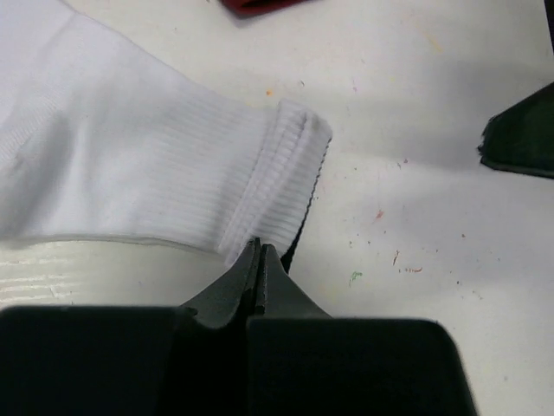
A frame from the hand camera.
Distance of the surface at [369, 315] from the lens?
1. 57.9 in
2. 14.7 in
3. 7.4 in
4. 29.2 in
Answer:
3. 7.4 in
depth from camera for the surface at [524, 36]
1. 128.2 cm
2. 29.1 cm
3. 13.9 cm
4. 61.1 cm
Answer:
2. 29.1 cm
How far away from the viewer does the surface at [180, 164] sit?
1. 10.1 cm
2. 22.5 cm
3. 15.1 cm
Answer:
3. 15.1 cm
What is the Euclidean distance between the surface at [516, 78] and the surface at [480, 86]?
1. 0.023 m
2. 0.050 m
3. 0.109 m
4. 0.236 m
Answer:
2. 0.050 m
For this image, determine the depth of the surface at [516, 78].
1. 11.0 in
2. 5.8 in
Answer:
1. 11.0 in
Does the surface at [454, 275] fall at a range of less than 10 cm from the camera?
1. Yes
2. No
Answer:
2. No
